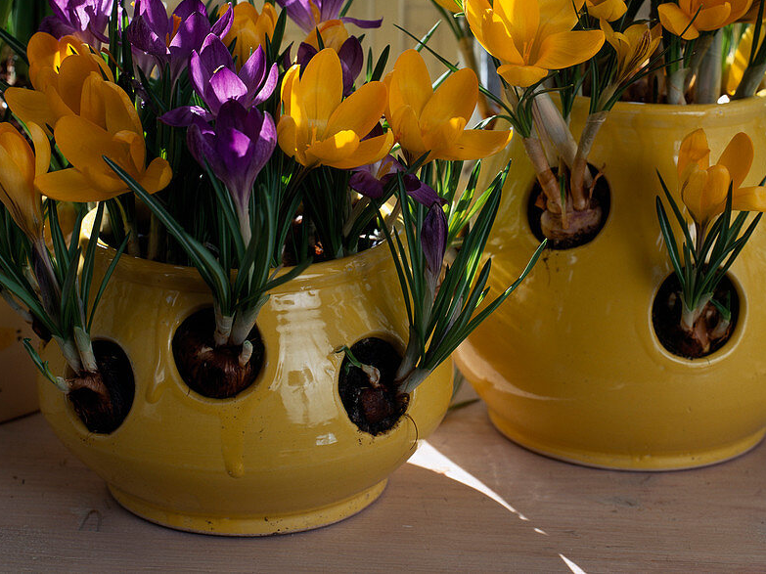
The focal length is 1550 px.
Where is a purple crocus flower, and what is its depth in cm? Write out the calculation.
Pixel: (236, 151)
Edge pixels: (230, 100), (246, 241)
Size in the image = √((246 - 230)² + (241 - 100)²) = 142 px
True size ≈ 5.7 cm
Distance = focal length · true size / size in the image = 1550 · 5.7 / 142 = 62.2 cm
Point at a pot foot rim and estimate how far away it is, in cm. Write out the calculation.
Pixel: (631, 459)
Edge pixels: (494, 426), (756, 446)
Size in the image = √((756 - 494)² + (446 - 426)²) = 263 px
True size ≈ 13.4 cm
Distance = focal length · true size / size in the image = 1550 · 13.4 / 263 = 79.0 cm
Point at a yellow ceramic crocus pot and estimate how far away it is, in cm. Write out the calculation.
Pixel: (268, 419)
Edge pixels: (55, 429), (452, 374)
Size in the image = √((452 - 55)² + (429 - 374)²) = 401 px
True size ≈ 17.9 cm
Distance = focal length · true size / size in the image = 1550 · 17.9 / 401 = 69.2 cm
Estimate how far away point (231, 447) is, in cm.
68.0
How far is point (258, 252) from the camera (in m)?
0.650
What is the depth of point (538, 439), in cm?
80.2
